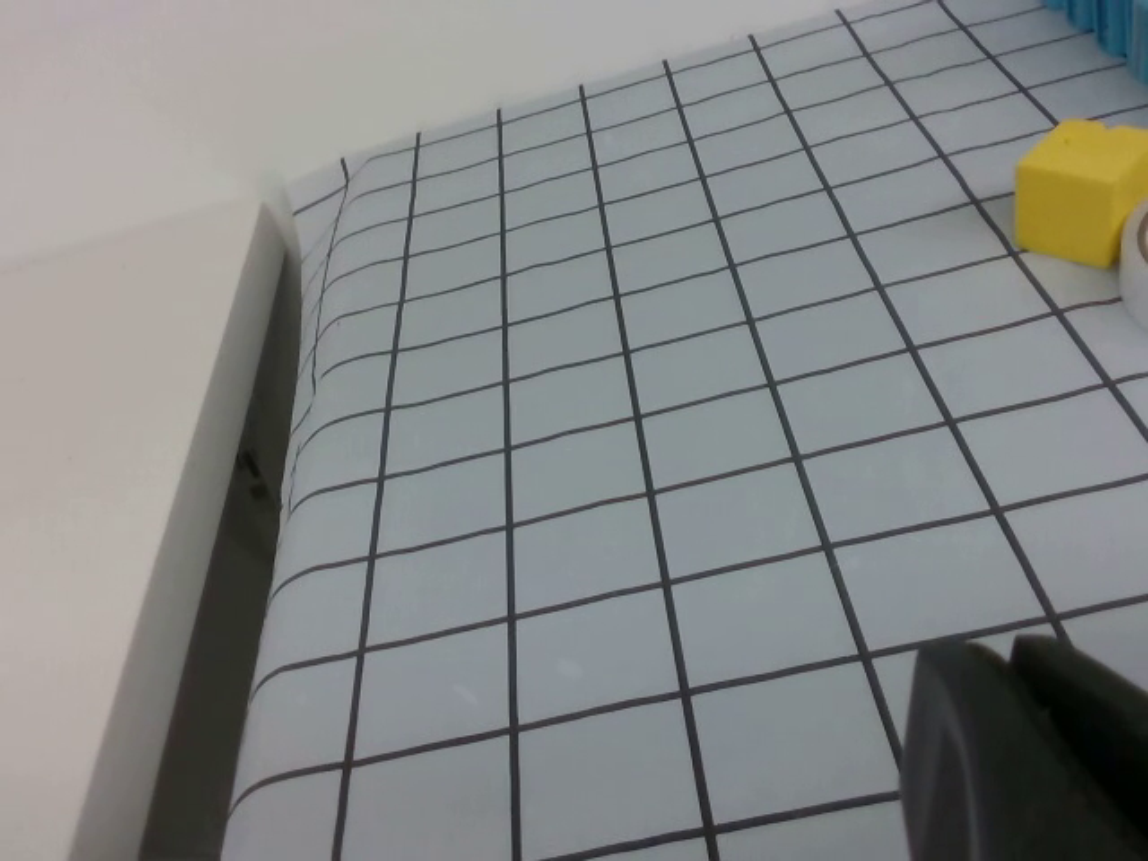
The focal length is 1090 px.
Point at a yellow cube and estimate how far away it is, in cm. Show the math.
Location: (1082, 178)
Edge pixels: (1069, 259), (1092, 123)
Apparent size = √((1092 - 1069)² + (259 - 123)²) = 138 px
Physical size ≈ 4.6 cm
Distance from the camera = focal length · physical size / apparent size = 1090 · 4.6 / 138 = 36.3 cm
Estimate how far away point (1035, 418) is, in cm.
33.0
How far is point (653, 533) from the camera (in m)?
0.335
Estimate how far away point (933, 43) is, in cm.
53.6
